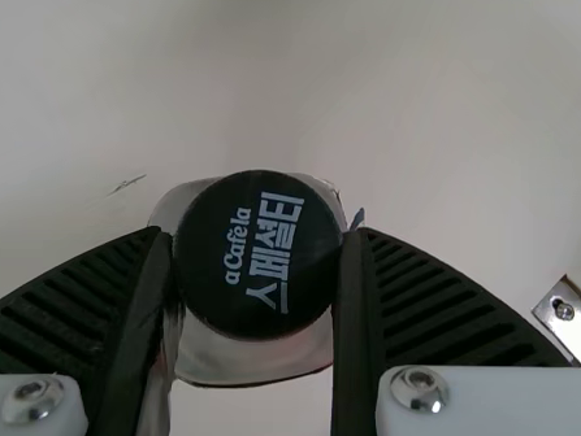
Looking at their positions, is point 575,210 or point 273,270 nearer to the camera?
point 273,270

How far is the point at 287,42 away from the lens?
0.364 m

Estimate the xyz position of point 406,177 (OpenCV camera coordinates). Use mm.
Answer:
(80, -28, 348)

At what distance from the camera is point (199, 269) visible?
0.387 feet

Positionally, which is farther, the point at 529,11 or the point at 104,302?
the point at 529,11

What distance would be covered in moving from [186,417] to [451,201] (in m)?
0.218

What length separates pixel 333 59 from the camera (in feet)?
1.196

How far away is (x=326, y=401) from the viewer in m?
0.310

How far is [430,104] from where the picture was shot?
1.193 feet

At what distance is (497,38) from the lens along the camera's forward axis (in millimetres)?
382

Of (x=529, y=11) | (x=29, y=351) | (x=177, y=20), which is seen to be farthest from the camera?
(x=529, y=11)

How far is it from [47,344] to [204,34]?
1.036 ft

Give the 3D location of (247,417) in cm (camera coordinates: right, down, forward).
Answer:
(-2.5, 11.7, 30.3)

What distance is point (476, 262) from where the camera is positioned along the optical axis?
0.339 metres

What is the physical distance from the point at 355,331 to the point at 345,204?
9.87 inches

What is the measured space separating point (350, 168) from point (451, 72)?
0.112m

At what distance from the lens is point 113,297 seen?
9.9 centimetres

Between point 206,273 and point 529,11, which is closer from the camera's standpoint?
point 206,273

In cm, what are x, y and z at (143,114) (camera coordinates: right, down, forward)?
(-10.0, -7.0, 34.1)

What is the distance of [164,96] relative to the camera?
346 mm

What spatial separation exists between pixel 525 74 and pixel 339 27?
14.6cm

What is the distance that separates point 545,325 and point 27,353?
1.088 feet

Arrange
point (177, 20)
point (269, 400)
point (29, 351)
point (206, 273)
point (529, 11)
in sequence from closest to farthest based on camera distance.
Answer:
point (29, 351)
point (206, 273)
point (269, 400)
point (177, 20)
point (529, 11)
